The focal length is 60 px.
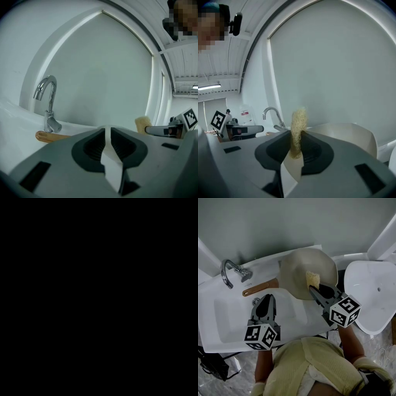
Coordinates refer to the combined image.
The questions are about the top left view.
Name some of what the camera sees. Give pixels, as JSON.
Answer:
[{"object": "handle", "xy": [47, 136]}]

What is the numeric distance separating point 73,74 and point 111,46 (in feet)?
1.808

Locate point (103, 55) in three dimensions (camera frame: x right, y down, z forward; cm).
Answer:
(3.7, -44.1, 51.6)

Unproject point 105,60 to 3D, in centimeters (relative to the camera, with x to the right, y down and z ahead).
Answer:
(5.1, -38.9, 52.4)

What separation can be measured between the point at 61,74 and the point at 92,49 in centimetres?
37.6

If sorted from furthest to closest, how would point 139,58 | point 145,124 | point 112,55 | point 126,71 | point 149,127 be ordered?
point 139,58
point 126,71
point 112,55
point 145,124
point 149,127

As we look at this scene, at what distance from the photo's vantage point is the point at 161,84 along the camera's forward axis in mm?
758

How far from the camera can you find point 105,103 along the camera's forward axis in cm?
55.8

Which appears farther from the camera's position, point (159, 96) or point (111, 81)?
point (159, 96)

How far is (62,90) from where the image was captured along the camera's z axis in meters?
0.425

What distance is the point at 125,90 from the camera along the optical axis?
639 millimetres

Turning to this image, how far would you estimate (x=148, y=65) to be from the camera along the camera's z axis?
85.1 centimetres

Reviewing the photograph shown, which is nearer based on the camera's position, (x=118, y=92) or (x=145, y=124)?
(x=145, y=124)

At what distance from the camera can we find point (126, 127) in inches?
27.12

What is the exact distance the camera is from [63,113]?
0.431 metres

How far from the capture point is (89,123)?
0.509 meters

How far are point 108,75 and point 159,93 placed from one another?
1030 mm

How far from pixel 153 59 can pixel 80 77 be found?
1684mm
